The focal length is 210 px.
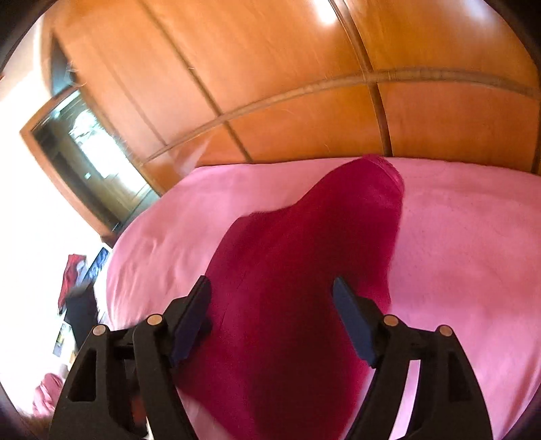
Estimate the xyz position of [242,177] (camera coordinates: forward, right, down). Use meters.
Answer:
(0.520, -0.066, -0.126)

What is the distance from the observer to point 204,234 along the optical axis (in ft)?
1.417

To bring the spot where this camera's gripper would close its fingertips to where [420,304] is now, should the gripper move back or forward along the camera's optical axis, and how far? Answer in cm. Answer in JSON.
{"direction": "forward", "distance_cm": 3.4}

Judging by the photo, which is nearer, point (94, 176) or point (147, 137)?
point (147, 137)

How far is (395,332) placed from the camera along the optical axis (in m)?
0.064

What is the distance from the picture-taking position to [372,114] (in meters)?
0.293

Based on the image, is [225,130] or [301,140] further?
[225,130]

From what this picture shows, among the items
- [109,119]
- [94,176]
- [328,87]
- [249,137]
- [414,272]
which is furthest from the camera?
[94,176]

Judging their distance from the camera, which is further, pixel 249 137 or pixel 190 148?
pixel 190 148

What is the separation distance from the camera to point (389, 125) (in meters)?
0.290

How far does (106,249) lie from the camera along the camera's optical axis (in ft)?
5.191

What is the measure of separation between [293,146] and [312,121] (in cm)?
8.6

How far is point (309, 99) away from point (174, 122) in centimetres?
47.0

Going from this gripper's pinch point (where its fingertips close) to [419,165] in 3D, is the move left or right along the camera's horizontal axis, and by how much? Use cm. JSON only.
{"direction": "right", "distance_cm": 25.2}

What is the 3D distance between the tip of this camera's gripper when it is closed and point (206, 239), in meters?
0.311

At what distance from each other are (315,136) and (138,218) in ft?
2.131

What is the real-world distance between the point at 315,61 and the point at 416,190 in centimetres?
26.2

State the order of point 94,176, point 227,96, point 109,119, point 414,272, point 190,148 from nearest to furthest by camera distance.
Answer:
point 414,272, point 227,96, point 190,148, point 109,119, point 94,176

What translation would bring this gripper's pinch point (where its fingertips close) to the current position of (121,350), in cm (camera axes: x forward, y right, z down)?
(-6.9, -6.4, 1.6)

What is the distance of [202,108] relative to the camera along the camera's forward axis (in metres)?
0.477

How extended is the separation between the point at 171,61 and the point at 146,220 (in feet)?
1.674

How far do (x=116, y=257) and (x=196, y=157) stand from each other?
44.8 centimetres

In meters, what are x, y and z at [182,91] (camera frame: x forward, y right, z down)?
(0.449, -0.235, -0.369)

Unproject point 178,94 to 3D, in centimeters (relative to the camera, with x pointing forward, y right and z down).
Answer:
(46.2, -25.5, -37.3)

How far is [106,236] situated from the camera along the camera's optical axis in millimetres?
1800

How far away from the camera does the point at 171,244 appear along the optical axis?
46.8 centimetres

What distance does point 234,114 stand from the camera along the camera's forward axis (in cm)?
45.1
